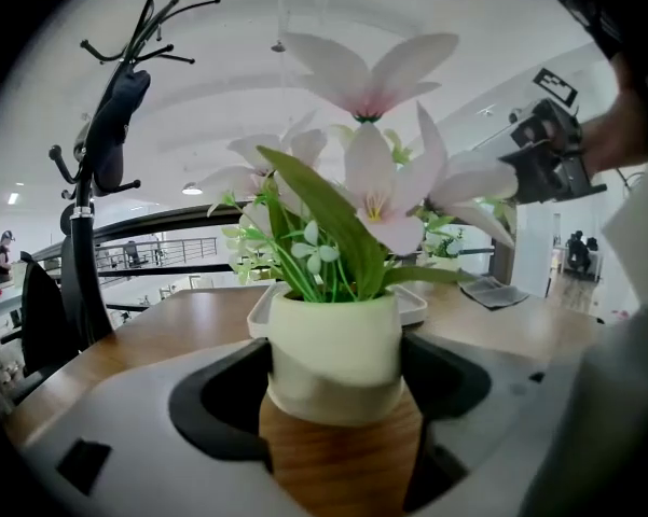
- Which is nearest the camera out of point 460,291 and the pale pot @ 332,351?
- the pale pot @ 332,351
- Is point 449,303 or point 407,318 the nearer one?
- point 407,318
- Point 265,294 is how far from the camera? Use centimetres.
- 35.5 centimetres
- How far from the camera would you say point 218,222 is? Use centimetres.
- 53.8 centimetres
